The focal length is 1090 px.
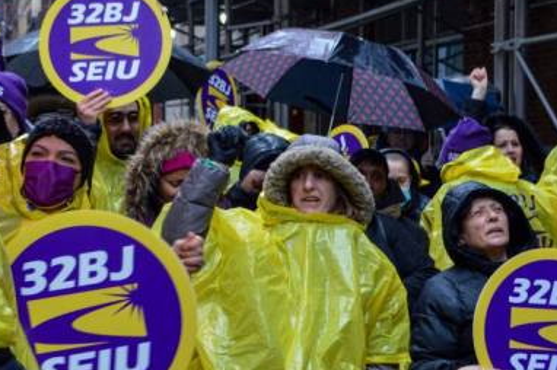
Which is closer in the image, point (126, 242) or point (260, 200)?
point (126, 242)

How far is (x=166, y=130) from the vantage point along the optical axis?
14.3ft

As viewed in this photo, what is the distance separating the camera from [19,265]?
8.62ft

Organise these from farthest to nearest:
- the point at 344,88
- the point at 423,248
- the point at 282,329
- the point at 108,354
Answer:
the point at 344,88 → the point at 423,248 → the point at 282,329 → the point at 108,354

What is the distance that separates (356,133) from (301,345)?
3881 millimetres

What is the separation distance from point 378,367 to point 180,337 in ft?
3.64

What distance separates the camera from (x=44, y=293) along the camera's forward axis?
8.72 ft

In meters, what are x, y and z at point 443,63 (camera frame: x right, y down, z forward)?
(2.02, -1.49, 13.40)

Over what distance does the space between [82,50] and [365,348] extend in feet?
9.27

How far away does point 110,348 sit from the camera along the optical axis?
2699 millimetres

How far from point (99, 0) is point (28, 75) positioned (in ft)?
5.59

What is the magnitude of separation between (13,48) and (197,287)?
17.4 ft

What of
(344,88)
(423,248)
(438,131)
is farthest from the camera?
(438,131)

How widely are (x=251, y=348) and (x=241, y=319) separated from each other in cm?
10

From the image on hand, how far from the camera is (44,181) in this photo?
11.4ft

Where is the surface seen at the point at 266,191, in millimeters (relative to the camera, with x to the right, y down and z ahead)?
(-45, 24, 3895)

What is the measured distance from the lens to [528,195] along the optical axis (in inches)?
219

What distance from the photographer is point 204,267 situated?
3.57m

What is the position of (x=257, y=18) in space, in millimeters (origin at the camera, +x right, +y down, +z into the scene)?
(-384, -3015, 19719)

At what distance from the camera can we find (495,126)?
261 inches

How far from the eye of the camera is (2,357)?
2151mm

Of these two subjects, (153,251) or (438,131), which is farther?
(438,131)

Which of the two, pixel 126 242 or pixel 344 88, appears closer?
pixel 126 242
